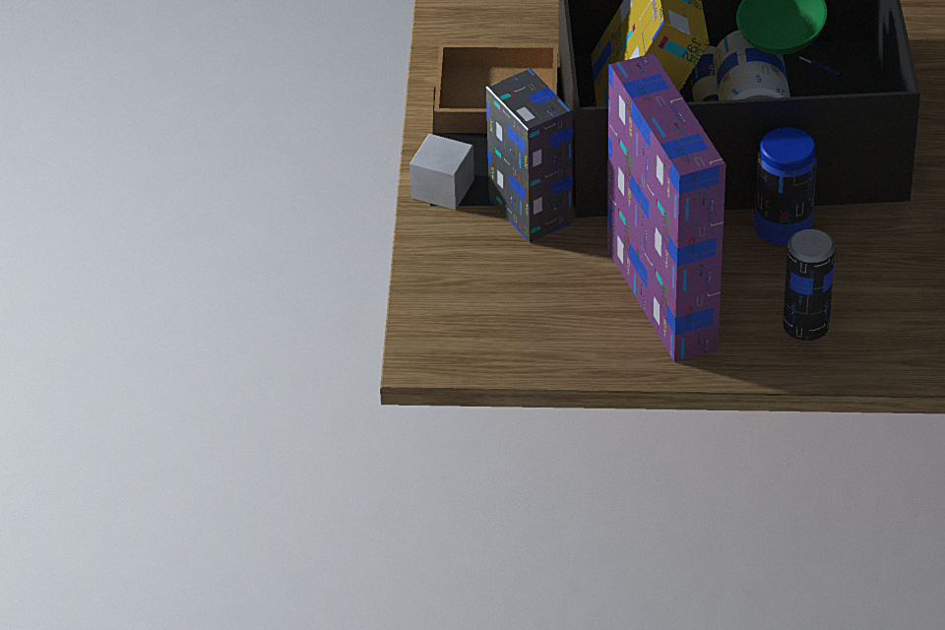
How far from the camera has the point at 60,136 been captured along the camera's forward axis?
5.118 meters

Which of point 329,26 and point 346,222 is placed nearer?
point 346,222

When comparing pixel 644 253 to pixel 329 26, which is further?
pixel 329 26

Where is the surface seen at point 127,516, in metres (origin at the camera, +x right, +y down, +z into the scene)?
(-0.477, 0.278, 4.554)

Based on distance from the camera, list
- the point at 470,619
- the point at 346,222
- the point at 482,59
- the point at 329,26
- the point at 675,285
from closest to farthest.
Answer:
the point at 675,285, the point at 482,59, the point at 470,619, the point at 346,222, the point at 329,26

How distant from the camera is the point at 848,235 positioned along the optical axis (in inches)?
153.19

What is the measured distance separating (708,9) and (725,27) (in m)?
0.038

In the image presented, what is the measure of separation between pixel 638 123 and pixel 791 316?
0.983 ft

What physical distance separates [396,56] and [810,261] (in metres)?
1.676

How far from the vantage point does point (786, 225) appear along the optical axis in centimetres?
384.9

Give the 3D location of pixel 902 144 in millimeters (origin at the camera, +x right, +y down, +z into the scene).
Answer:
(504, -200, 3865)

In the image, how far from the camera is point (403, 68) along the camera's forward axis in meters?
5.214

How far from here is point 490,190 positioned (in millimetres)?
3932

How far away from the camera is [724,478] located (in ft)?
15.019

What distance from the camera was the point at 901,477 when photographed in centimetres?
457.1

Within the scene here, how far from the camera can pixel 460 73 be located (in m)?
4.110

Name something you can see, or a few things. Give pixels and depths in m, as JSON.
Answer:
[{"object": "block", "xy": [442, 171], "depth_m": 3.901}, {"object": "plug", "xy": [821, 67], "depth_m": 4.094}]

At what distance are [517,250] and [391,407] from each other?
0.847 metres
